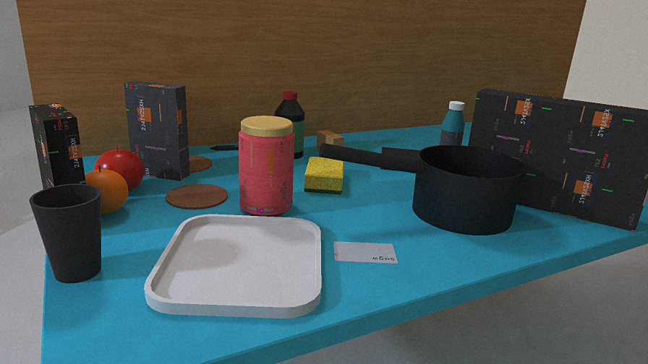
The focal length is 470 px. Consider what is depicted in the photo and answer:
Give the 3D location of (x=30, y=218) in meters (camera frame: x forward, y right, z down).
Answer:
(2.027, -1.276, 0.158)

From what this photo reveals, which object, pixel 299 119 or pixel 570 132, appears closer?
pixel 570 132

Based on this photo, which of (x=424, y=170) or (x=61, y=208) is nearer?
(x=61, y=208)

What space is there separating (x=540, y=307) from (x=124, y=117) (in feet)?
4.778

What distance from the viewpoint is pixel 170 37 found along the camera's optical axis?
95.9 cm

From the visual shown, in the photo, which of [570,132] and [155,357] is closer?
[155,357]

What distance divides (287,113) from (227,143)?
0.658ft

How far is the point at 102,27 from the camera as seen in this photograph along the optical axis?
896 millimetres

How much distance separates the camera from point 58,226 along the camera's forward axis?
51.3 centimetres

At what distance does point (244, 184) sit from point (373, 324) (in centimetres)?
30.8

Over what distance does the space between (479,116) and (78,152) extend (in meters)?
0.643

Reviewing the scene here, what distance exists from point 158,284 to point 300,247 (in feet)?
0.636

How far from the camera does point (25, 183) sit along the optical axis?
237.9 cm

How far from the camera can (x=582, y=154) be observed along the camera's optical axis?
0.770 m

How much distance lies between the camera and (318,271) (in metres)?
0.576

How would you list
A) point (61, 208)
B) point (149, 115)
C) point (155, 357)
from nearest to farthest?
point (155, 357), point (61, 208), point (149, 115)

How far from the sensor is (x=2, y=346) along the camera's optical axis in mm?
1312

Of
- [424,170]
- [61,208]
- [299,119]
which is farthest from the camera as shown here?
[299,119]

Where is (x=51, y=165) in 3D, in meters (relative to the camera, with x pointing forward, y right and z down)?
(0.597, -0.348, -0.022)

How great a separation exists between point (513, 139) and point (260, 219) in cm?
46.0

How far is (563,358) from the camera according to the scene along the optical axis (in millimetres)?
1392

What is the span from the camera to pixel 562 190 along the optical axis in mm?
802

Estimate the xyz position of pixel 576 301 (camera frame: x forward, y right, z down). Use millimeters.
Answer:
(1671, 902, 428)
